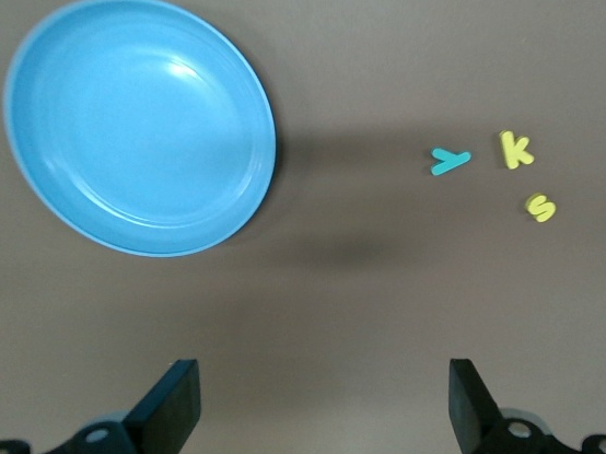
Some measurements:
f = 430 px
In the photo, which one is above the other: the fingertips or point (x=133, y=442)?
The fingertips

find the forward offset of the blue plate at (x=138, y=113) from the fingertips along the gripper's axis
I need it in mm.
178 mm

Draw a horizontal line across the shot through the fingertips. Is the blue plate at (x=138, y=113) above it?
Yes

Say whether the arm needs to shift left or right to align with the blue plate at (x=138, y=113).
Left

